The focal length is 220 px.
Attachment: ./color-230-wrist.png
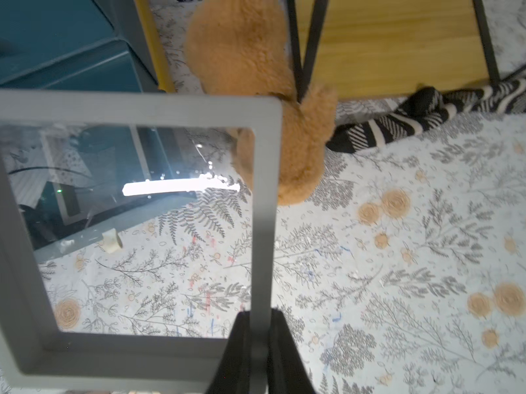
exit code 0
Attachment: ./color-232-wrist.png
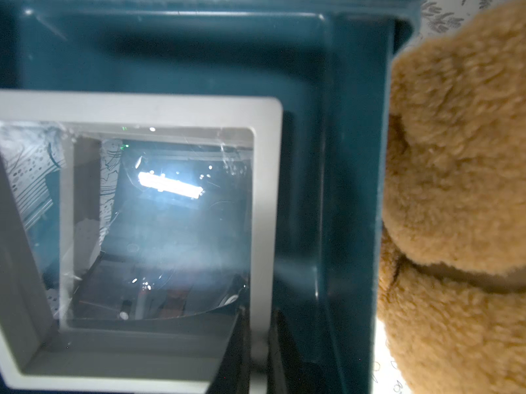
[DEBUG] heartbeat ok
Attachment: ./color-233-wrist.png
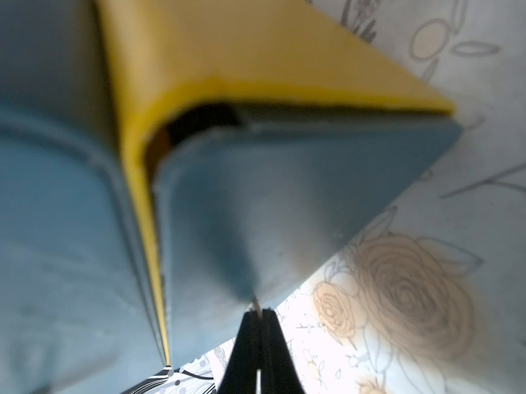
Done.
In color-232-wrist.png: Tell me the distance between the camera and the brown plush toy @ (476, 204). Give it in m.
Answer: 0.109 metres.
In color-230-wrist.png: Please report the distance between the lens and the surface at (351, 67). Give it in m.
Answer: 0.342 metres.
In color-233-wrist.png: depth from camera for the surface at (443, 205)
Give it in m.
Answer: 0.066 metres.
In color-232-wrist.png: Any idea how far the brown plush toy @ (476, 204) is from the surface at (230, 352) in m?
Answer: 0.128 metres.
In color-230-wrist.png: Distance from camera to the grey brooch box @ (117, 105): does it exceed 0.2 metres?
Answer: No.
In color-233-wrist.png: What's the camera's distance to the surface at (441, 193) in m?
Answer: 0.066 metres.
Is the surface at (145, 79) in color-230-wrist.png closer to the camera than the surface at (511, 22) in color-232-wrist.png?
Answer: No.
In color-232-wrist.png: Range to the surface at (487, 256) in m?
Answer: 0.115 metres.
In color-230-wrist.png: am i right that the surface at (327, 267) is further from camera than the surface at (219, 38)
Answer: Yes.
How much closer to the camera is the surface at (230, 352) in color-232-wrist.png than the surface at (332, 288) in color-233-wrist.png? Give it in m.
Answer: 0.042 metres.
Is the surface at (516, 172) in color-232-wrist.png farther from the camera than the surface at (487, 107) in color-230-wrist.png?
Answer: No.
